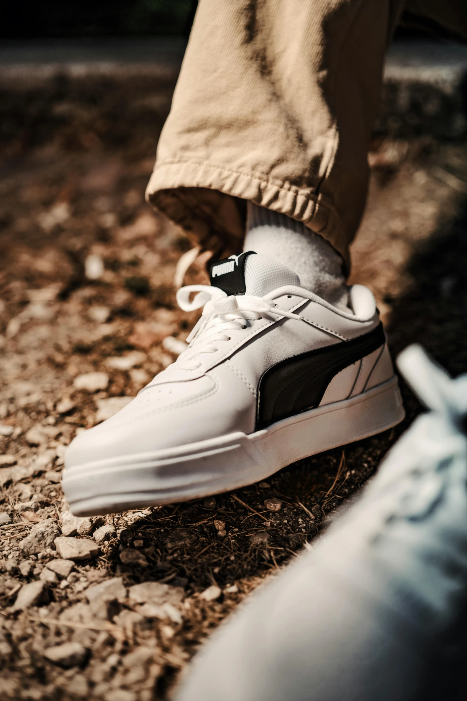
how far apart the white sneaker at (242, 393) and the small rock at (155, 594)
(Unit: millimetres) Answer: 145 millimetres
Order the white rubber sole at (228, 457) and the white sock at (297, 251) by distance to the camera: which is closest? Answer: The white rubber sole
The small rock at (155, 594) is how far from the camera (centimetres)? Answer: 38.5 centimetres
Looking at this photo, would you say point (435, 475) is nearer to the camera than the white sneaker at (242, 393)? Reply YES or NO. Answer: YES
